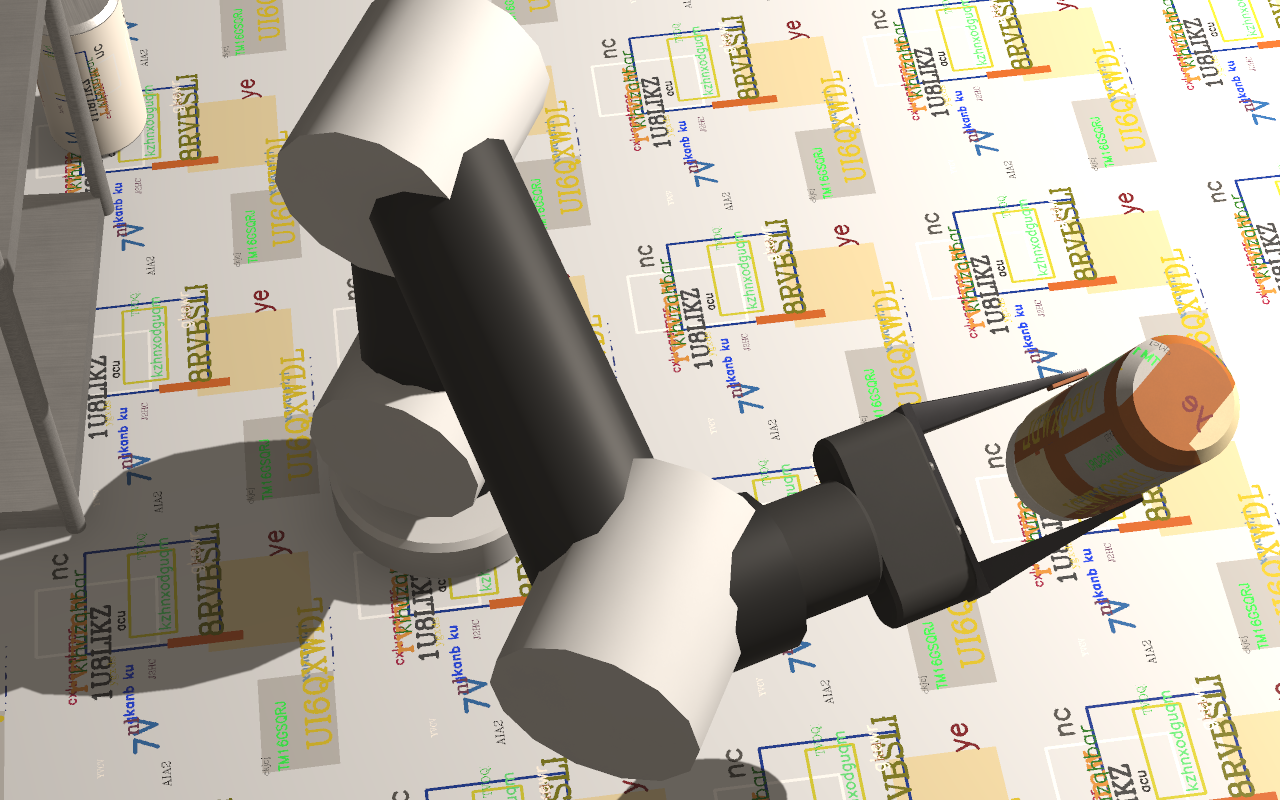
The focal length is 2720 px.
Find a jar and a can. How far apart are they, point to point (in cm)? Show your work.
Jar: pixel (1124, 429), depth ≈ 131.2 cm
Can: pixel (98, 77), depth ≈ 177.5 cm
Gap in the image plane ≈ 62.8 cm
Depth gap = 177.5 - 131.2 = 46.3 cm
Total distance = √(gap in the image plane² + depth gap²) = √(62.8² + 46.3²) = 78.0 cm
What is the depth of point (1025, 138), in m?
1.830
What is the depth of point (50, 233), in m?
1.770
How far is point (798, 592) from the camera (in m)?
1.284
